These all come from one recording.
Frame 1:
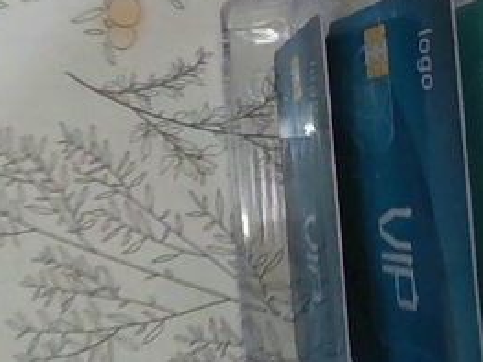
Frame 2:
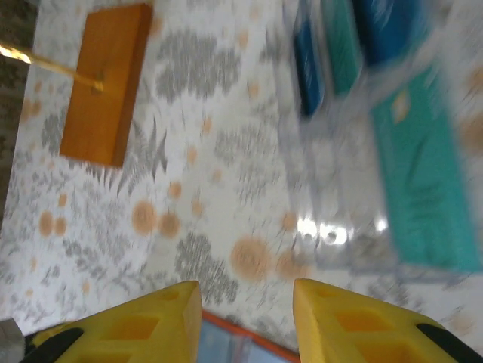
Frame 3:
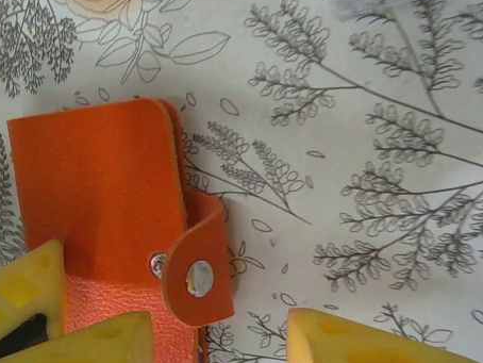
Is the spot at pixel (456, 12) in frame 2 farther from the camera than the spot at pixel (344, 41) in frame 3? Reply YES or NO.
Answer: YES
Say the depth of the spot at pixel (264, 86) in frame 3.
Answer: 12.0 cm
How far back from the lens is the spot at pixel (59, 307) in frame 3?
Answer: 11.6 cm
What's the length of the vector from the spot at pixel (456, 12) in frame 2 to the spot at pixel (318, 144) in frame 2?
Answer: 13.5 cm
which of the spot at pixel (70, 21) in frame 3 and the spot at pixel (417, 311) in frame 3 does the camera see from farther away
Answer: the spot at pixel (70, 21) in frame 3
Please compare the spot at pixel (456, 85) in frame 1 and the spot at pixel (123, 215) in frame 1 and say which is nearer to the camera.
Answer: the spot at pixel (456, 85) in frame 1
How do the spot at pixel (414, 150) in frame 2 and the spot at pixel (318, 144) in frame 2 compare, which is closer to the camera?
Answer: the spot at pixel (414, 150) in frame 2
